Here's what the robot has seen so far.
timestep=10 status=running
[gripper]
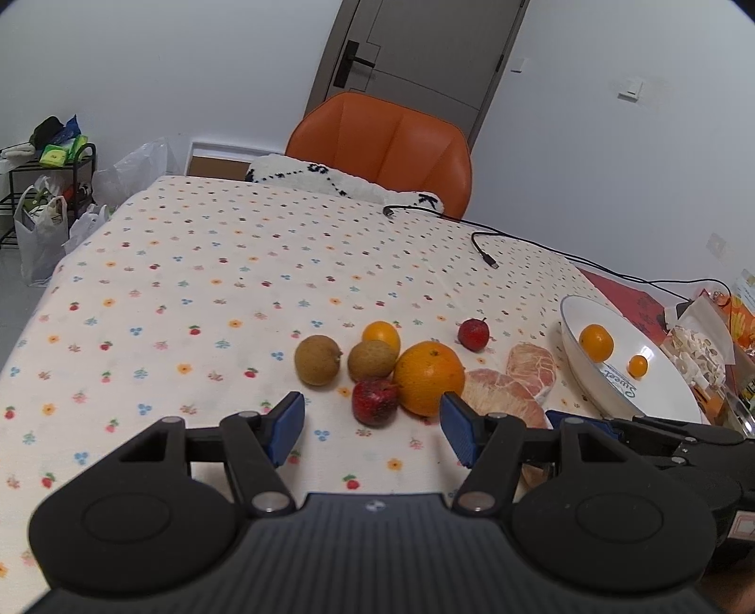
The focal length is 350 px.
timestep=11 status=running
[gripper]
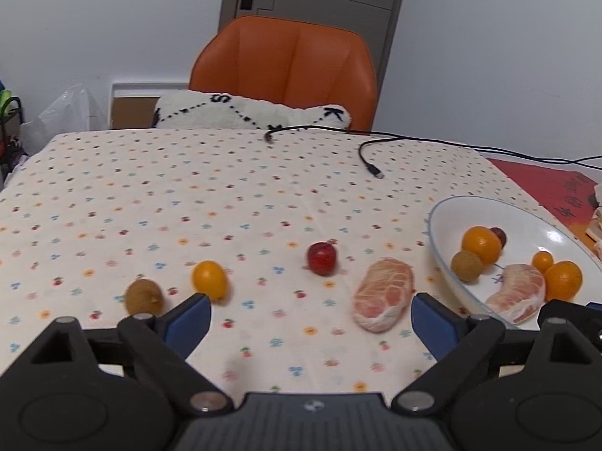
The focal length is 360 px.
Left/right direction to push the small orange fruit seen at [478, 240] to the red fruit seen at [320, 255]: left.
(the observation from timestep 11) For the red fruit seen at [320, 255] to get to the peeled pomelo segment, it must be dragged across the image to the right.
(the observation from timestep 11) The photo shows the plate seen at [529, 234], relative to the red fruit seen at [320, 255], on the right.
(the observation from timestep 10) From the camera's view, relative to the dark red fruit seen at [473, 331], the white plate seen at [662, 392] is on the right.
